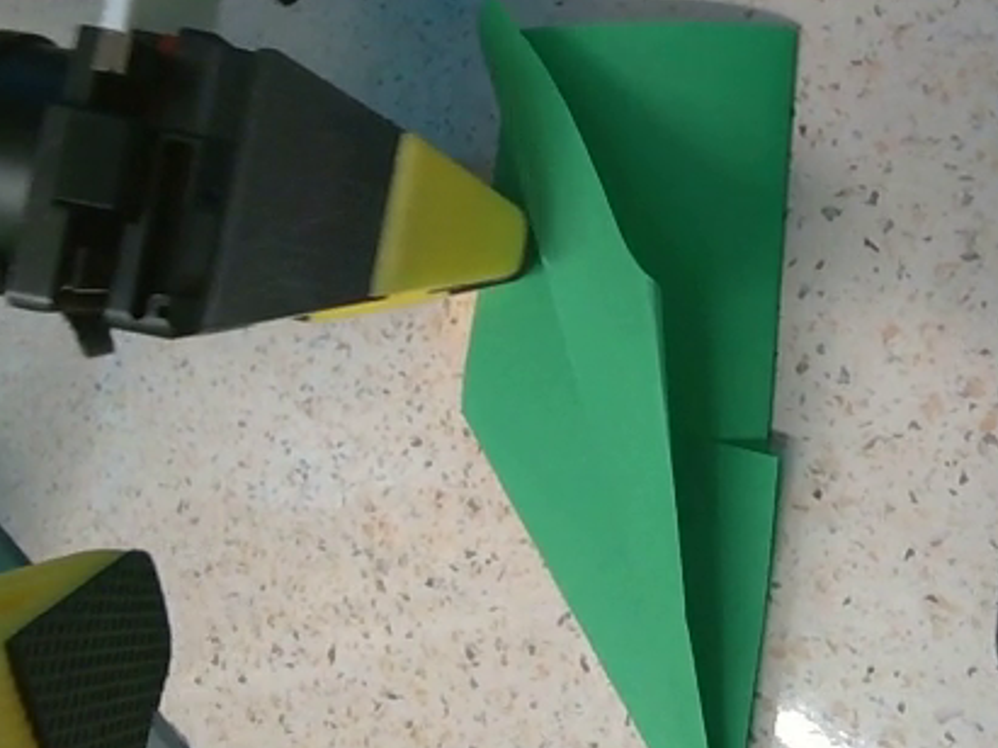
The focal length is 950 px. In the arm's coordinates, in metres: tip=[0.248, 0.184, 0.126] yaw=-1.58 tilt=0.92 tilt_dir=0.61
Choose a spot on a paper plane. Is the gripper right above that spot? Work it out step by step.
Paper plane: at (642, 358)
Where the gripper would land: (956, 534)
Gap right in the image ≈ -0.060 m
Gap up in the image ≈ 0.037 m
Image right, in the arm's axes = (cos(yaw), sin(yaw)) = (cos(-1.58), sin(-1.58)) = (-0.009, -1.000)
Image up, in the arm's axes = (-sin(yaw), cos(yaw)) = (1.000, -0.009)
Move = gap right * image right + gap up * image up = -0.060 * (-0.009, -1.000) + 0.037 * (1.000, -0.009) = (0.038, 0.060) m
New position = tip + move = (0.248, 0.184) + (0.038, 0.060) = (0.286, 0.244) m
Length of the move = sqrt(0.038^2 + 0.060^2) = 0.071 m
Lined up (within 0.02 m)? 0.071 >= 0.02, so no
